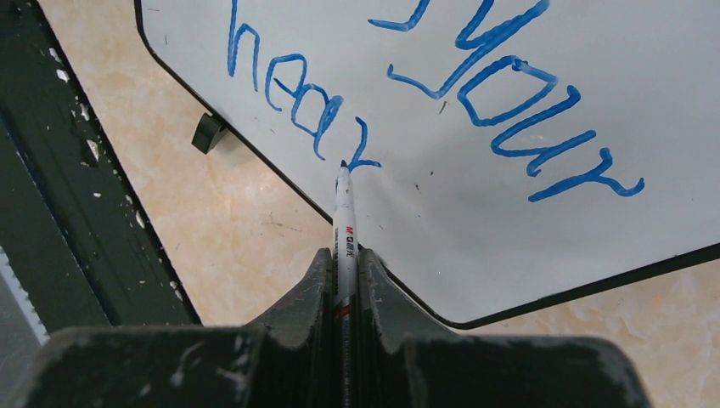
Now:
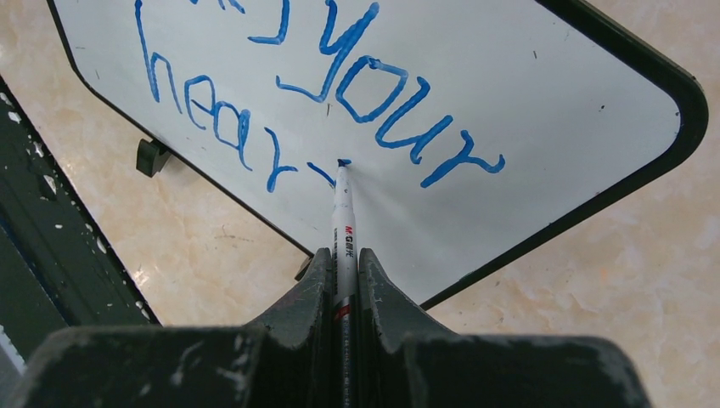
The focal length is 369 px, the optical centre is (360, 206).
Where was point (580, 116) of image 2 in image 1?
out of view
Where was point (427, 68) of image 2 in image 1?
[585, 77]
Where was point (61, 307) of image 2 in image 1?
[91, 278]
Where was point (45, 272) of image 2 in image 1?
[78, 240]
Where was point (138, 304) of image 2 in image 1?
[172, 284]
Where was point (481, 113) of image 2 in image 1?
[635, 132]
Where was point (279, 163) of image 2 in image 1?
[361, 156]
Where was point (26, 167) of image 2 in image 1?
[69, 129]
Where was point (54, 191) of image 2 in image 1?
[96, 158]
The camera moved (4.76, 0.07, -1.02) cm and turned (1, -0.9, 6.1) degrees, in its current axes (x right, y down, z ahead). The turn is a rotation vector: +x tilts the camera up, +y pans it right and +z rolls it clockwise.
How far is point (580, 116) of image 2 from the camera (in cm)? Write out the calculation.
Same point in image 1: out of view, so can't triangulate
Estimated depth ~ 11.5 cm
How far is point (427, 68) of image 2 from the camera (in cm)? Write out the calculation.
Same point in image 1: (585, 77)
Lens distortion: small
Corrected for the turn = (585, 77) rotated by (-1, 0.9, -6.1) degrees = (577, 60)
Parallax in x = 577 - 427 = 150 px
Pixels from centre = 577 - 360 = 217 px
Depth = (focal length * move right - pixels from centre * move ahead) / parallax = (369 * 4.76 - 217 * (-1.02)) / 150 = (1756.44 - (-221.34)) / 150 = 1977.78 / 150 = 13.2 cm
